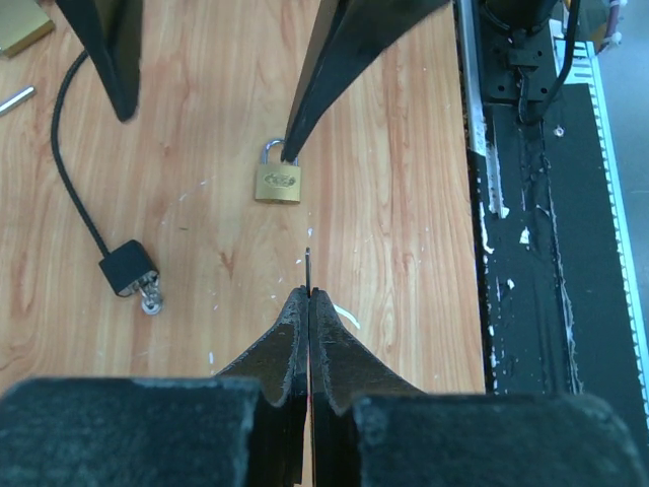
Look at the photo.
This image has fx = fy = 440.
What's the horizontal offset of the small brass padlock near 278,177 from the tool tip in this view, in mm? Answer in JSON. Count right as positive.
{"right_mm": -29}

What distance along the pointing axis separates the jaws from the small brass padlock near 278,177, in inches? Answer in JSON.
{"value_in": 7.6}

